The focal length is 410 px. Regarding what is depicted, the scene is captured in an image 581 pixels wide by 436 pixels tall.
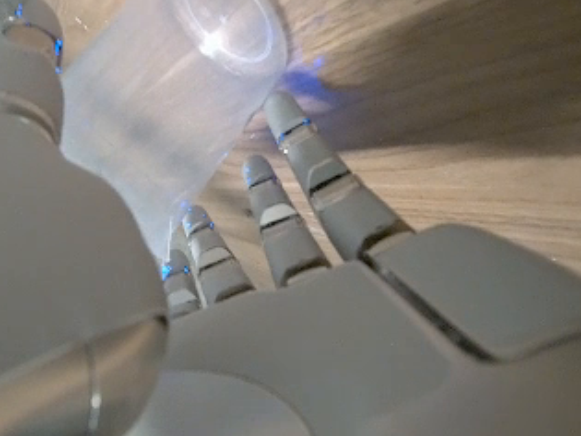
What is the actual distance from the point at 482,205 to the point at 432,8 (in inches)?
3.48

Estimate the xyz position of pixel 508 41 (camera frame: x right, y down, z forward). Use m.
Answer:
(0.055, -0.043, 0.127)

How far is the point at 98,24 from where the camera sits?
25.8 cm

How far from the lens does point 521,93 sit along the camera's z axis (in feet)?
0.457

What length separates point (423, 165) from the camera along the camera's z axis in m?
0.191

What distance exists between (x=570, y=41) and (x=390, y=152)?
0.269 feet

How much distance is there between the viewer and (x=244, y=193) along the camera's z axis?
14.37 inches

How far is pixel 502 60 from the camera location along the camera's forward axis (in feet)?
0.435

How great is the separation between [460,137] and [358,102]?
38 mm

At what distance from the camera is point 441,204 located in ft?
0.683

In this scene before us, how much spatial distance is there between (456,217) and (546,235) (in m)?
0.033

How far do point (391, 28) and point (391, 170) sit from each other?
0.076 metres

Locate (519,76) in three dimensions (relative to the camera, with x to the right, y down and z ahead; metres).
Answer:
(0.060, -0.037, 0.135)

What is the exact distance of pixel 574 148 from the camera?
0.146 m

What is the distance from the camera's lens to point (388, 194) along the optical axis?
22.8cm

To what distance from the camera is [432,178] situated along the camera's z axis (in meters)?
0.196

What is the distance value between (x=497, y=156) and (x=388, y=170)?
0.165 ft

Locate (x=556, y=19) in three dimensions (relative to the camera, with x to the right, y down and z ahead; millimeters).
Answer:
(60, -44, 117)
